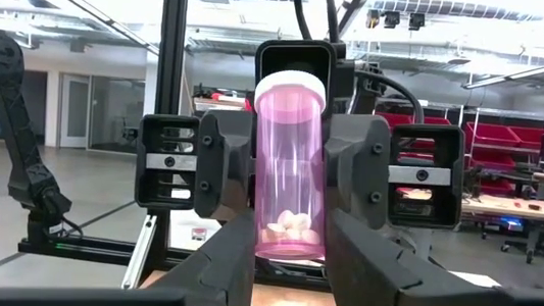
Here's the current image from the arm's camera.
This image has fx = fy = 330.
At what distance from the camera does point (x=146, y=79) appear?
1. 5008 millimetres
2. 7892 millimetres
1
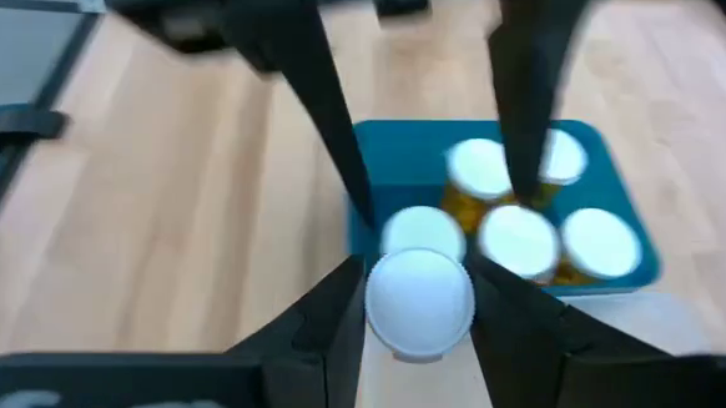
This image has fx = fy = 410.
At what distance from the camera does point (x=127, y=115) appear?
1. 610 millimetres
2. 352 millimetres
2
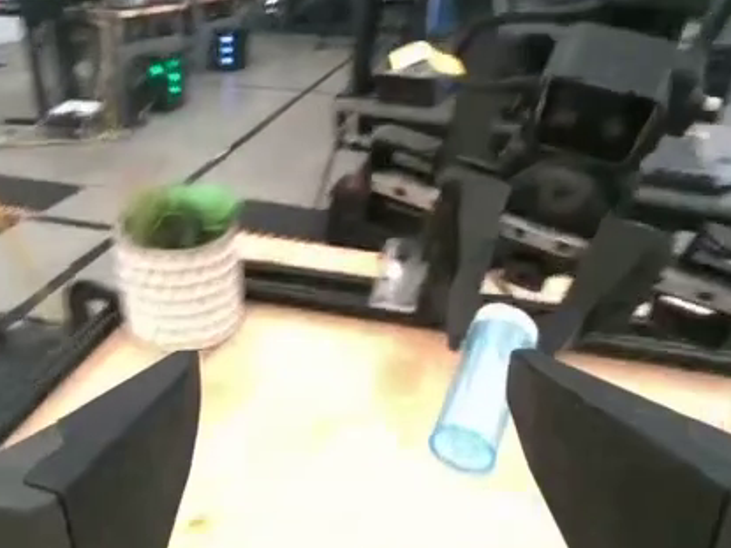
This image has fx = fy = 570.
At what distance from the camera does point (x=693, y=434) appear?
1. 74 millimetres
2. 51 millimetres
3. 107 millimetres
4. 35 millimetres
1
